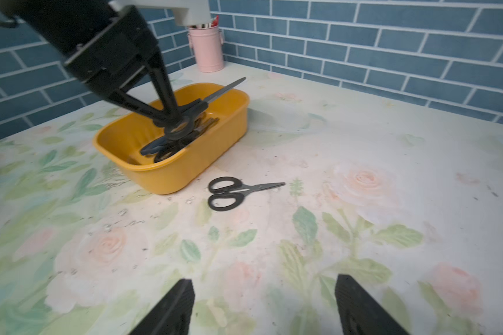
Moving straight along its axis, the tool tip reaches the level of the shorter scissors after 185 mm.
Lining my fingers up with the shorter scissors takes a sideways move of 60 mm to the left.
